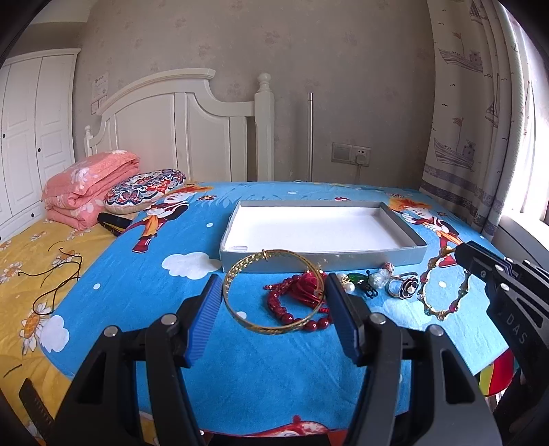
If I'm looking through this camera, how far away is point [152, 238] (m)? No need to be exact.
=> Approximately 0.33 meters.
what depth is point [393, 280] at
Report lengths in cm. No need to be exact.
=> I'd say 23 centimeters.
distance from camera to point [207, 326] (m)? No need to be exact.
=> 0.08 meters, roughly.
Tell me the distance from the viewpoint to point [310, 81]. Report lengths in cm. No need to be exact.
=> 75 centimeters.
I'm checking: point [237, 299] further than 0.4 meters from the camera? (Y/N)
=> N
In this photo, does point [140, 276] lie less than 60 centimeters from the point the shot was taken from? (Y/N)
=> Y
